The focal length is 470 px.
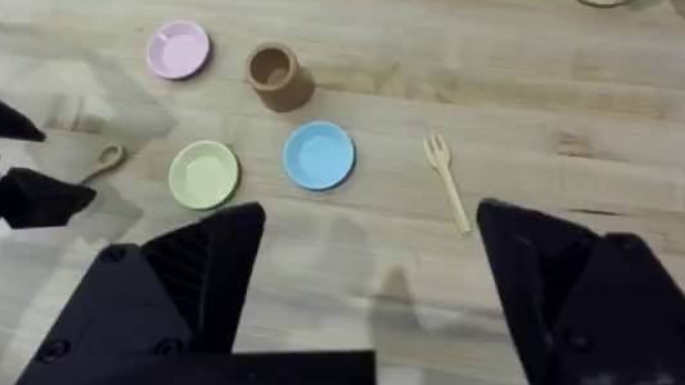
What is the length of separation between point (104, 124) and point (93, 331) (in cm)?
51.8

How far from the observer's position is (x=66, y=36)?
625 mm

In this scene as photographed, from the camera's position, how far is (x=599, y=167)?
19.10 inches

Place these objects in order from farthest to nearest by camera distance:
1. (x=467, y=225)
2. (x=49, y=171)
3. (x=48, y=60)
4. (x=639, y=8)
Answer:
1. (x=48, y=60)
2. (x=49, y=171)
3. (x=639, y=8)
4. (x=467, y=225)

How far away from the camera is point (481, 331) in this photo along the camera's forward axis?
0.466 meters

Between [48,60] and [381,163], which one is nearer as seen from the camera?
[381,163]

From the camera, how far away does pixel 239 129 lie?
0.557m

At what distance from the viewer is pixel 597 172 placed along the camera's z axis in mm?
484

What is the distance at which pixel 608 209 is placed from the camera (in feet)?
1.554

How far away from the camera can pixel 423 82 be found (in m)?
0.537

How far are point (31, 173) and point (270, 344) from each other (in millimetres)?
277

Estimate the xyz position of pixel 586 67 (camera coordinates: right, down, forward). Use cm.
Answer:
(27.3, -14.0, 51.3)

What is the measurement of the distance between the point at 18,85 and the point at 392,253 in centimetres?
51.8

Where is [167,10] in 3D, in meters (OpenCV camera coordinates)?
(-0.225, -0.234, 0.613)

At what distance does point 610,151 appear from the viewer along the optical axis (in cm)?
48.7

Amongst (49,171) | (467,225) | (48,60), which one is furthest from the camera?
(48,60)

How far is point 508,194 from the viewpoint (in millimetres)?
492

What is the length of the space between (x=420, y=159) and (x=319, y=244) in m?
0.144

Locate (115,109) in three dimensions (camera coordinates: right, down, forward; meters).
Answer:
(-0.276, -0.102, 0.588)

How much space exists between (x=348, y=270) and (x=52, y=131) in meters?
0.404

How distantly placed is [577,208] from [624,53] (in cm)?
19.1

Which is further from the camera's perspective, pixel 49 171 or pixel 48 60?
pixel 48 60
